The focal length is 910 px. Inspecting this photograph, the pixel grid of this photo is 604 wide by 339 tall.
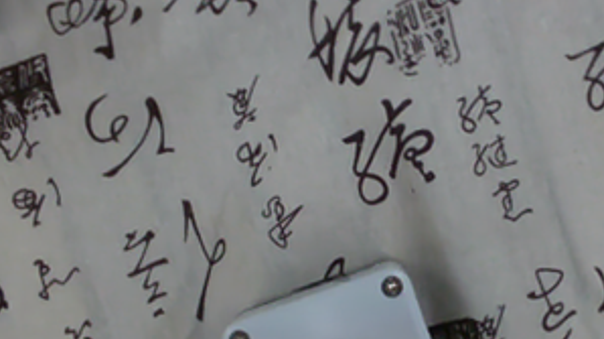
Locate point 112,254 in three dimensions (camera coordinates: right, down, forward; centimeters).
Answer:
(-8.1, 3.7, 39.9)

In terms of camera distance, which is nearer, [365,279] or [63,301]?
[365,279]

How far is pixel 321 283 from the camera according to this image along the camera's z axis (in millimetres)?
369

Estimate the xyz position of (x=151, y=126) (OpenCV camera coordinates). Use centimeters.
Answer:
(-6.4, -1.8, 39.8)

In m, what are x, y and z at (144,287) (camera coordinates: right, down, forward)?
(-0.067, 0.051, 0.397)

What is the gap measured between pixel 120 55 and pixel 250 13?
0.191 feet

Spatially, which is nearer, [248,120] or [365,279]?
[365,279]

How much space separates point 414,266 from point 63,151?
15.8cm

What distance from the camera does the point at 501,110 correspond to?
38.7cm

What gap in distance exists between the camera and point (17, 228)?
0.40 m

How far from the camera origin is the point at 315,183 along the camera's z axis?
1.288 ft

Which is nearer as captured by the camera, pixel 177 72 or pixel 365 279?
pixel 365 279

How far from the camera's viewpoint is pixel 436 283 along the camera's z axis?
1.263 feet

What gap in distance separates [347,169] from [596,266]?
0.374ft

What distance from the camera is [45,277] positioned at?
0.40 meters

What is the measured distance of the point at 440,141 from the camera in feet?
1.27

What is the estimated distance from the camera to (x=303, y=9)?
1.292ft

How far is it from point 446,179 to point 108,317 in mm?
157

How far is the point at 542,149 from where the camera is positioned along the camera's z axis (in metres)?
0.39

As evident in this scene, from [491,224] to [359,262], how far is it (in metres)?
0.06
